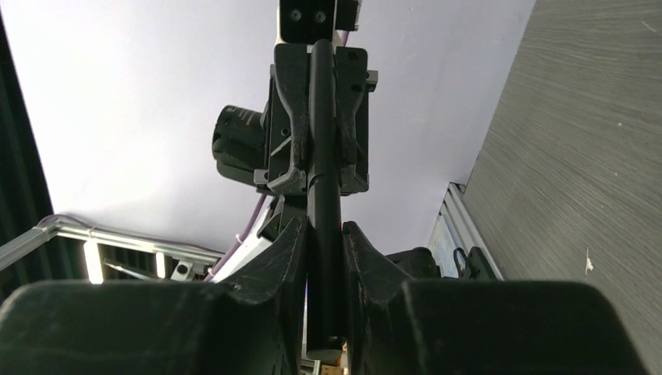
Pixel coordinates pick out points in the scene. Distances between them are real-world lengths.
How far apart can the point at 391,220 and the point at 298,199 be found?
18.02 inches

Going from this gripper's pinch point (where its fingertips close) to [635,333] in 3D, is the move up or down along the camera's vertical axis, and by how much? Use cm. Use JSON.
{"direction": "down", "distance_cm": 9.0}

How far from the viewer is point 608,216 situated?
0.29 metres

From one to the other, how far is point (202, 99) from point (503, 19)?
0.57 m

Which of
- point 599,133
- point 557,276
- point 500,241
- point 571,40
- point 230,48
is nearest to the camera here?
point 599,133

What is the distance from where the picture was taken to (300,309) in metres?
0.09

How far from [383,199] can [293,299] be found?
0.66m

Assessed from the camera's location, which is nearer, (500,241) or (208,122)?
(500,241)

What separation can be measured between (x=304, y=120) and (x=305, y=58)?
0.252 ft

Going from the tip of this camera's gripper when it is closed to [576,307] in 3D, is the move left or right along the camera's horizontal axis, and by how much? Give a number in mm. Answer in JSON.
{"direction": "right", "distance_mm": 27}

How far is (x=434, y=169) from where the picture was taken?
2.264 feet

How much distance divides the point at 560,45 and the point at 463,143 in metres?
0.27

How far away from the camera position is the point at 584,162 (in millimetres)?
328

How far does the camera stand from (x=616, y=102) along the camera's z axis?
11.84 inches

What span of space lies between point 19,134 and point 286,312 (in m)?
1.03

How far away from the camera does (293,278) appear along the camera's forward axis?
8.3 cm

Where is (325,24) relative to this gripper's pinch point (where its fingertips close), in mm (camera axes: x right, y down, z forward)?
(-3, -141, 104)

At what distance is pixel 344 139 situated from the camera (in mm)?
160

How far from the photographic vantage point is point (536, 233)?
383 millimetres

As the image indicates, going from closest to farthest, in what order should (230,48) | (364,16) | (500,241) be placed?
(500,241) → (364,16) → (230,48)

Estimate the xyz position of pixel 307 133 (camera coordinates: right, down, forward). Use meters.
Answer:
(-0.012, -0.027, 0.164)

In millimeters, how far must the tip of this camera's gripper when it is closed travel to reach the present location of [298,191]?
68

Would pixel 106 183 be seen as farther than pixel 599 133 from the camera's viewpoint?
Yes

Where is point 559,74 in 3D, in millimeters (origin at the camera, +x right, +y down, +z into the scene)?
(267, -134, 394)

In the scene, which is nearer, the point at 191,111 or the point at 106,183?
the point at 191,111

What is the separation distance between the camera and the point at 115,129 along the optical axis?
0.74 m

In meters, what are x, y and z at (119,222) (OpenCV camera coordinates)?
(-0.544, 0.085, 0.851)
